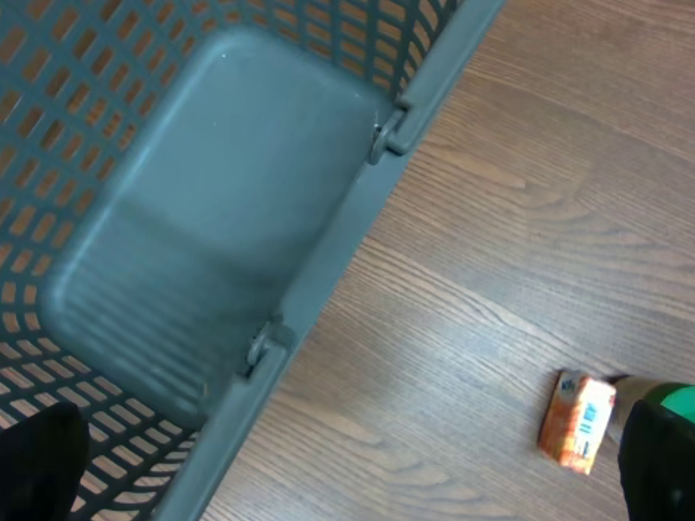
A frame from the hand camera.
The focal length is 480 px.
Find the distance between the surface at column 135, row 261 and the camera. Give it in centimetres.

45.1 cm.

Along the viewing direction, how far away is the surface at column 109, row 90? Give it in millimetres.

398 mm.

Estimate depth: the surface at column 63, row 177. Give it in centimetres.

40.4 cm.

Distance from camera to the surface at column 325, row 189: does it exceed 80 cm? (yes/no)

No.

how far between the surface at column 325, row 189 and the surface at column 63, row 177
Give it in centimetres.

23.0 cm.

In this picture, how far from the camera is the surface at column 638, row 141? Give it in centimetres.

46.9 cm.

